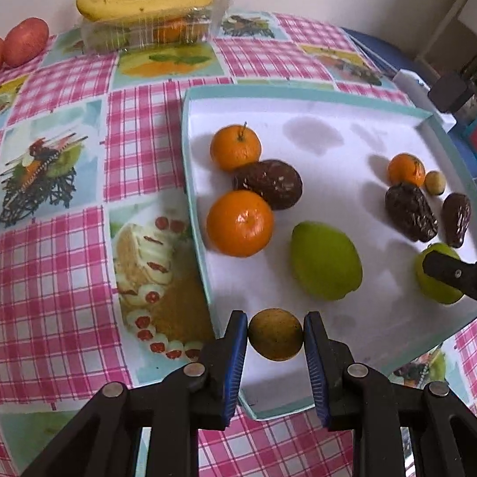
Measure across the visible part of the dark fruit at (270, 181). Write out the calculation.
Actual size: about 4.2 cm
Edge pixels: (242, 166), (300, 197)
Size in pixels = sqrt((300 - 242)^2 + (197 - 166)^2) = 66 px
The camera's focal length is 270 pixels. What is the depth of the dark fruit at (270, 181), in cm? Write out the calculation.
Depth = focal length * actual size / size in pixels = 270 * 4.2 / 66 = 17.2 cm
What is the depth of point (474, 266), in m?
0.127
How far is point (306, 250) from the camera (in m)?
0.154
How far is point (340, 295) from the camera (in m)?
0.154
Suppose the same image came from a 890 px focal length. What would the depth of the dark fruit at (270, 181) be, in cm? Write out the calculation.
Depth = focal length * actual size / size in pixels = 890 * 4.2 / 66 = 56.6 cm
